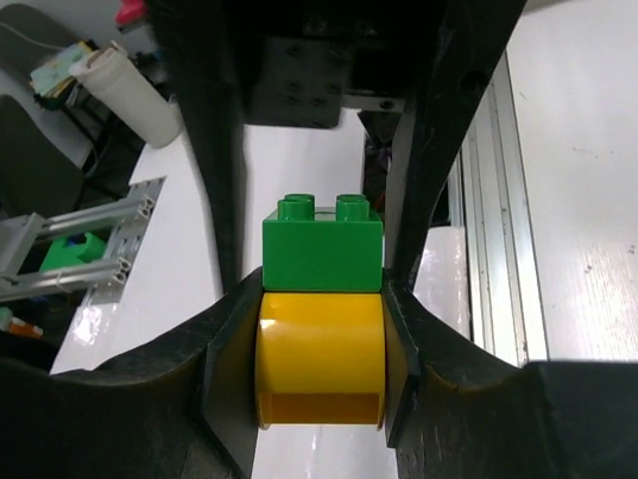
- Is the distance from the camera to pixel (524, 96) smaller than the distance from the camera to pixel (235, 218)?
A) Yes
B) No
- B)
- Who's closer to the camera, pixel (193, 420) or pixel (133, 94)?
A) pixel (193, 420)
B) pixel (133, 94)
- A)
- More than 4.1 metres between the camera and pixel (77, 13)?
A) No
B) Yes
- A)
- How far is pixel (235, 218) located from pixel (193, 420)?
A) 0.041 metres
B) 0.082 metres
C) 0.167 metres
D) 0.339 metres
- B)
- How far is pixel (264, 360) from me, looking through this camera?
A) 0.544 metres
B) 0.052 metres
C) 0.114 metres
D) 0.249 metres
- C)
